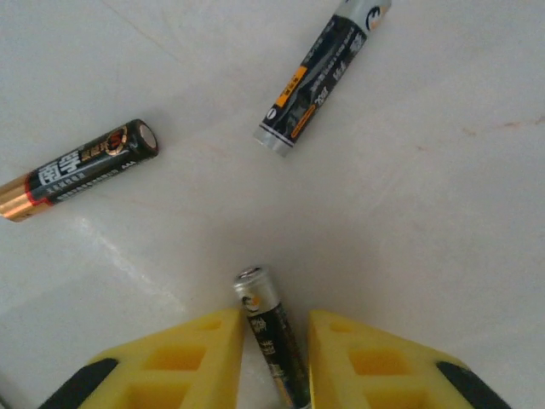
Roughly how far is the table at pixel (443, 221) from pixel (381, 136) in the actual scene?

Approx. 2.8cm

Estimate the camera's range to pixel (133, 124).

Approx. 7.9cm

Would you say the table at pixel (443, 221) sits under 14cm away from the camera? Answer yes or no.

Yes

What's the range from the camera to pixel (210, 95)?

Approx. 8.5cm

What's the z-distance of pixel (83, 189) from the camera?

Approx. 8.6cm

